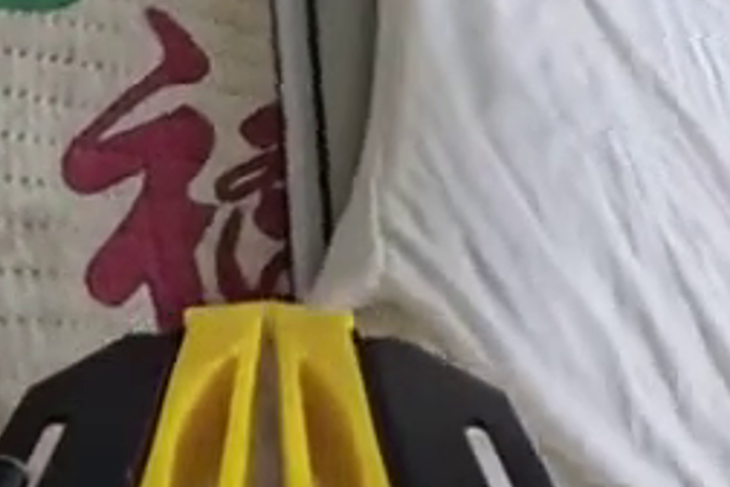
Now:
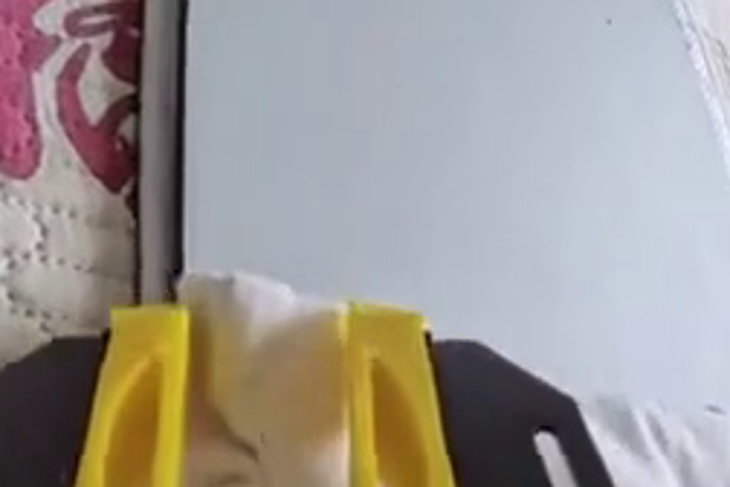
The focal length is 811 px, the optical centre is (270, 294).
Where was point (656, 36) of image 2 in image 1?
out of view
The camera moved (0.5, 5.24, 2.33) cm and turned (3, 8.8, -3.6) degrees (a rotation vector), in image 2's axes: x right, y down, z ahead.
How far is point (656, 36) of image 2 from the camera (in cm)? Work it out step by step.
Same point in image 1: out of view, so can't triangulate
Depth ≈ 48.6 cm
